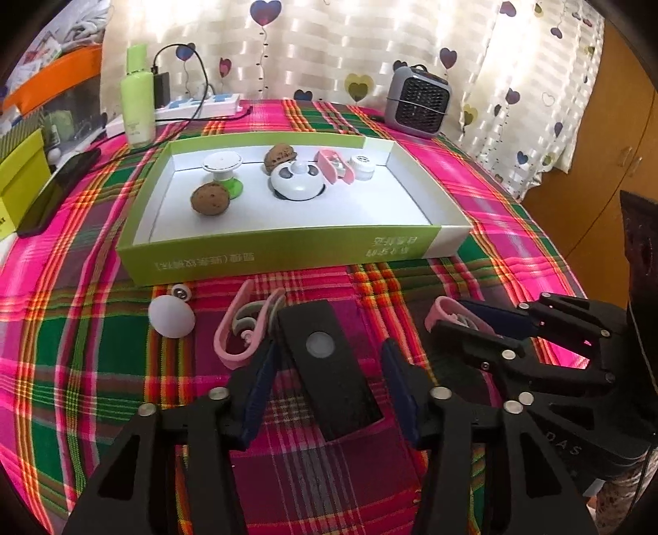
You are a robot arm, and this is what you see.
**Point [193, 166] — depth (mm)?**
206 mm.

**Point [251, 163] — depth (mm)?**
224 mm.

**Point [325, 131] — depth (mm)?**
317 mm.

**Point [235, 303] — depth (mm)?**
120 mm.

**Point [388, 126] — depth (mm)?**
398 mm.

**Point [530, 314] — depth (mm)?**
116 mm.

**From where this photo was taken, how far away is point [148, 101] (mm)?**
204 mm.

